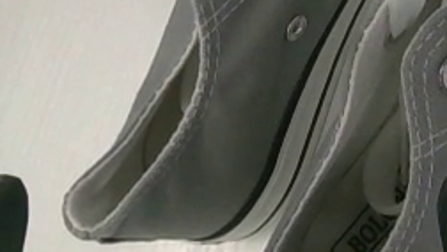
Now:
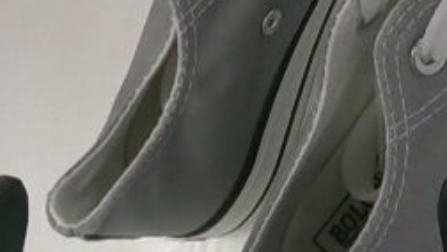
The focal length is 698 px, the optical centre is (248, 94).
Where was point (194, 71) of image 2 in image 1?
[215, 77]
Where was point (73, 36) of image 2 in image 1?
[95, 30]
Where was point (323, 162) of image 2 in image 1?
[344, 174]
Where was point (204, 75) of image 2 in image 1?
[226, 81]
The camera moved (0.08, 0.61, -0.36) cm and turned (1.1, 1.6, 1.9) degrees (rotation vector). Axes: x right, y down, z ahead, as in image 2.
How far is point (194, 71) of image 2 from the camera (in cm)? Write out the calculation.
Same point in image 1: (215, 77)
Lens distortion: small
Without the rotation = (215, 77) rotated by (-1.1, -1.6, -1.9) degrees = (195, 92)
Disparity in y = 92 - 71 = 21 px
Pixels from centre = 92 - 94 = -2 px
Depth = (focal length * move down - pixels from centre * move ahead) / disparity = (698 * 0.61 - (-2) * (-0.36)) / 21 = (425.78 - 0.72) / 21 = 425.06 / 21 = 20.2 cm
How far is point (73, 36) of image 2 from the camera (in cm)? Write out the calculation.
Same point in image 1: (95, 30)
Lens distortion: small
Without the rotation = (95, 30) rotated by (-1.1, -1.6, -1.9) degrees = (73, 49)
Disparity in y = 49 - 36 = 13 px
Pixels from centre = 49 - 94 = -45 px
Depth = (focal length * move down - pixels from centre * move ahead) / disparity = (698 * 0.61 - (-45) * (-0.36)) / 13 = (425.78 - 16.2) / 13 = 409.58 / 13 = 31.5 cm
